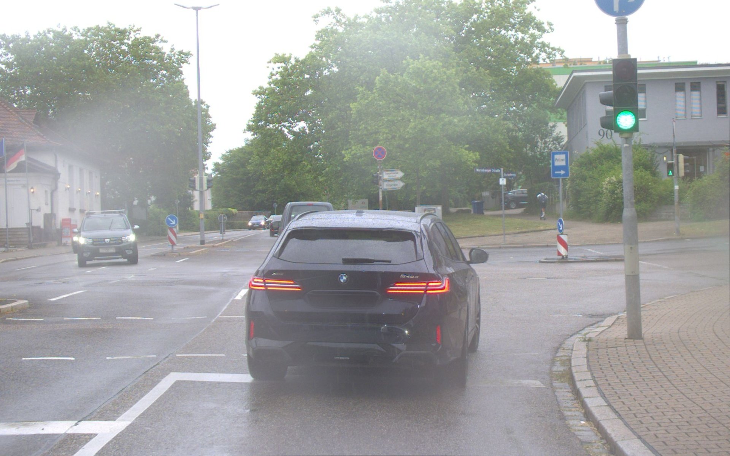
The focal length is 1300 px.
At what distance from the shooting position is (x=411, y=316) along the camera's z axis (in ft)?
33.1

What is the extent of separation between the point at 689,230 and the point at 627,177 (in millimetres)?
13029

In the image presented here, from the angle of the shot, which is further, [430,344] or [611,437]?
[430,344]

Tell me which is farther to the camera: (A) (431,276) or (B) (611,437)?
(A) (431,276)

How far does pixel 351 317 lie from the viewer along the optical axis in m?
10.1

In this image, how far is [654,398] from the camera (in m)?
9.94

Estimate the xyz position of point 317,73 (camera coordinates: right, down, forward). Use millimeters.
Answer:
(-2610, -8606, 75370)

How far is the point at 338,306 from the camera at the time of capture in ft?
32.5

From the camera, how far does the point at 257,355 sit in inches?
400

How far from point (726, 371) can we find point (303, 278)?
12.7ft

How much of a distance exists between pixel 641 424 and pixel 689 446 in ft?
3.14

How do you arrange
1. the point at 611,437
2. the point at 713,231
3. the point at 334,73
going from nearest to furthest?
the point at 611,437 < the point at 713,231 < the point at 334,73

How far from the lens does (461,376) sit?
33.0 feet

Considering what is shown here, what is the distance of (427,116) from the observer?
211 feet

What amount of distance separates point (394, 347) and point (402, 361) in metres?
0.12

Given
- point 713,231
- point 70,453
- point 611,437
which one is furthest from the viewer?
point 713,231

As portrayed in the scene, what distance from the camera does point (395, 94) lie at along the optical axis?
6398cm

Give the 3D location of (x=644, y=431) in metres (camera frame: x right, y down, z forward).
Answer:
(1.87, 1.37, 8.66)

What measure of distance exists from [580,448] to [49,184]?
2466 inches

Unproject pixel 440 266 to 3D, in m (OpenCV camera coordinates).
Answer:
(0.60, 0.33, 10.08)

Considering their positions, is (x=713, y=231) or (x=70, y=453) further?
(x=713, y=231)

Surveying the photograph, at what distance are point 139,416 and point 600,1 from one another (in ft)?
24.1

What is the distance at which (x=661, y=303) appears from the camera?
1995cm
